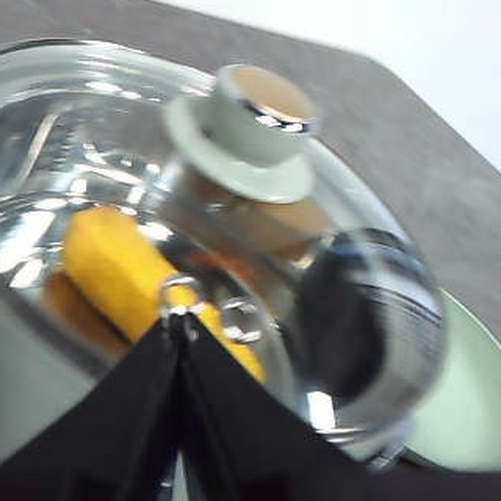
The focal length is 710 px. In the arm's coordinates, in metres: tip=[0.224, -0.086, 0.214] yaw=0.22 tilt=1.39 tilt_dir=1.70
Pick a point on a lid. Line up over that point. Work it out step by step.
Lid: pixel (52, 129)
Where the gripper would land: below the image
Offset right in the image ≈ -0.028 m
Offset up in the image ≈ 0.228 m
Image right, in the arm's axes = (cos(yaw), sin(yaw)) = (cos(0.22), sin(0.22)) = (0.976, 0.218)
Image up, in the arm's axes = (-sin(yaw), cos(yaw)) = (-0.218, 0.976)
Move = offset right * image right + offset up * image up = -0.028 * (0.976, 0.218) + 0.228 * (-0.218, 0.976) = (-0.077, 0.216) m
Goal = tip + move = (0.224, -0.086) + (-0.077, 0.216) = (0.147, 0.130) m
Distance to move = sqrt((-0.077)^2 + 0.216^2) = 0.229 m
Already lined up (within 0.02 m)? 0.229 >= 0.02, so no
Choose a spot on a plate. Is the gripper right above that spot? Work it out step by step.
Plate: pixel (476, 421)
Where the gripper would land: below the image
Offset right in the image ≈ 0.314 m
Offset up in the image ≈ 0.235 m
Image right, in the arm's axes = (cos(yaw), sin(yaw)) = (cos(0.22), sin(0.22)) = (0.976, 0.218)
Image up, in the arm's axes = (-sin(yaw), cos(yaw)) = (-0.218, 0.976)
Move = offset right * image right + offset up * image up = 0.314 * (0.976, 0.218) + 0.235 * (-0.218, 0.976) = (0.255, 0.298) m
Goal = tip + move = (0.224, -0.086) + (0.255, 0.298) = (0.479, 0.212) m
Distance to move = sqrt(0.255^2 + 0.298^2) = 0.392 m
Lined up (within 0.02 m)? 0.392 >= 0.02, so no
